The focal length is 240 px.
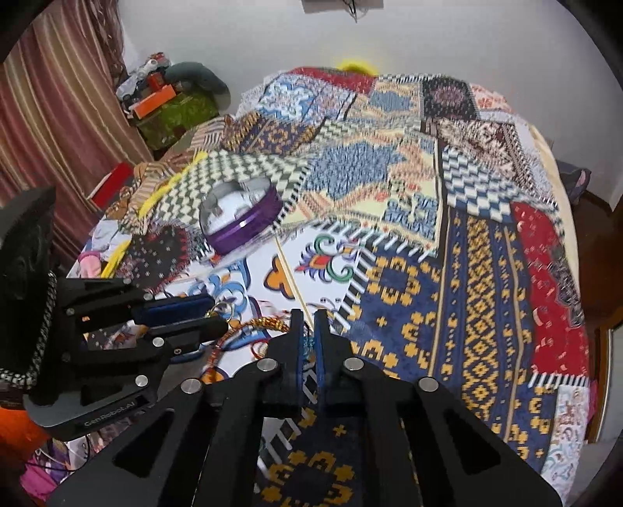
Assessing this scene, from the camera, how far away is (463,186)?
22.8 centimetres

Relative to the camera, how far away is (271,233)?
0.253 m

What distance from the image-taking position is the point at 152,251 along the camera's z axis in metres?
0.303

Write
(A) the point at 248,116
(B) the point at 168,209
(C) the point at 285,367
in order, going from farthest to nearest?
(A) the point at 248,116 → (B) the point at 168,209 → (C) the point at 285,367

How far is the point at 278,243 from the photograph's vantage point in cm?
20.5

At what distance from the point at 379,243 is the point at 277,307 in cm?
9.5

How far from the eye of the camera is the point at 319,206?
257 millimetres

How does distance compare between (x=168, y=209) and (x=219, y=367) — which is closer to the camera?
(x=219, y=367)

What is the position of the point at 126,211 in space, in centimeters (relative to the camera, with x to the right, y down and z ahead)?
(-65.6, -17.1, 70.3)

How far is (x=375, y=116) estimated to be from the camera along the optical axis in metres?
0.456

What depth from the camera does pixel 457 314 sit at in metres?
0.145

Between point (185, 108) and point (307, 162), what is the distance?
1465 mm

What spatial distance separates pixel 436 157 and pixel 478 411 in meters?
0.305

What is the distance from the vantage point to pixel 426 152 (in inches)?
10.97

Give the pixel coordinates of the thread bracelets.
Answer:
(265, 324)

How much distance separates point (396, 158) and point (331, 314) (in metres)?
0.209

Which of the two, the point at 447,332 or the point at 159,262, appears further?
the point at 159,262

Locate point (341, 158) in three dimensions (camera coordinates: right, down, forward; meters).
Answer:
(0.051, -0.134, 0.303)
